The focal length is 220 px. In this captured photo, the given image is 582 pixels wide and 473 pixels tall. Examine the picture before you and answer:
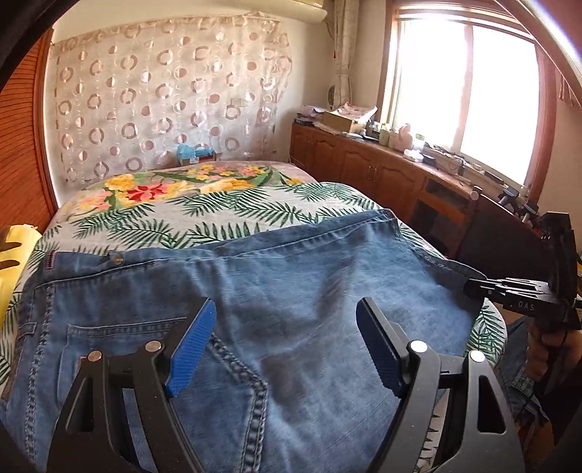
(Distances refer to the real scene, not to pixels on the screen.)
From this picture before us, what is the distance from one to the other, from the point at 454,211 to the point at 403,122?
1020mm

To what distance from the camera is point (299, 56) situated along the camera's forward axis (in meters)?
1.643

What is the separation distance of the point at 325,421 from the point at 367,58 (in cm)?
237.3

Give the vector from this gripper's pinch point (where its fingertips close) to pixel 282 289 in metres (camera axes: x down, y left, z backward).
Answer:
(0.007, 0.003, -0.070)

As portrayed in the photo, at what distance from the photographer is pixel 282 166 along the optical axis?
1.449 metres

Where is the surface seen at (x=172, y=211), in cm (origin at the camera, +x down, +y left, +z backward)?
(-5.1, 18.3, -32.6)

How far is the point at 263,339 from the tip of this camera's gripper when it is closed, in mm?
49

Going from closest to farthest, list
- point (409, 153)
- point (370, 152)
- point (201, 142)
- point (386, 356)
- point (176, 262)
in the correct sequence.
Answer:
1. point (386, 356)
2. point (176, 262)
3. point (409, 153)
4. point (370, 152)
5. point (201, 142)

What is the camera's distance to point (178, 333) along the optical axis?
77 millimetres

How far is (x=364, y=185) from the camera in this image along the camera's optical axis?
1.537 m

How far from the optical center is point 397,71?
1327 millimetres

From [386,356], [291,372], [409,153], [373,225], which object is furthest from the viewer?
[409,153]

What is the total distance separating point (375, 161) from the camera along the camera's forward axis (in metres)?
1.402

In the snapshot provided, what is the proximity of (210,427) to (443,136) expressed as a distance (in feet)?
6.281

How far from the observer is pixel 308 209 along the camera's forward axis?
0.380 m

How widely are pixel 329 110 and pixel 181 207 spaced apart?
212.0cm

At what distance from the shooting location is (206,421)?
0.317ft

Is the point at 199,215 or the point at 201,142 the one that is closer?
the point at 199,215

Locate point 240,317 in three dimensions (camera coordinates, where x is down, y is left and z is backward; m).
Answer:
(0.058, 0.036, -0.167)

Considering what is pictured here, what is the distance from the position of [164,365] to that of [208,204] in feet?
1.076

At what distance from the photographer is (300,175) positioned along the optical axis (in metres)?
1.319

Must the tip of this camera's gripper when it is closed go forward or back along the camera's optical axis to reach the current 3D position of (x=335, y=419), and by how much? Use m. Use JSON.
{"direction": "back", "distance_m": 0.031}

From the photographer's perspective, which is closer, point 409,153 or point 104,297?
point 104,297

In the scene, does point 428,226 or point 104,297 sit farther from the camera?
point 428,226

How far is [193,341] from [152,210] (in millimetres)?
321

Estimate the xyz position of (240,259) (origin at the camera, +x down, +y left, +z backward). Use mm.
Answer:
(16, 45, -218)

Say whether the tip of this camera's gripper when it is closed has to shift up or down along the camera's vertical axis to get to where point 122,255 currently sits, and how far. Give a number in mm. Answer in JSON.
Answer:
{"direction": "up", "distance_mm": 23}
